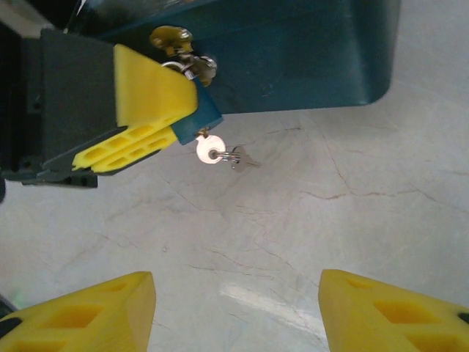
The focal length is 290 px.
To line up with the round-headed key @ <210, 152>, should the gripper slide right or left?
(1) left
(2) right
(1)
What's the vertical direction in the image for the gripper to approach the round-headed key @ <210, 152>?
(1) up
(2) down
(1)
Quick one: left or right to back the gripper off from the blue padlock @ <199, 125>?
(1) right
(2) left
(1)
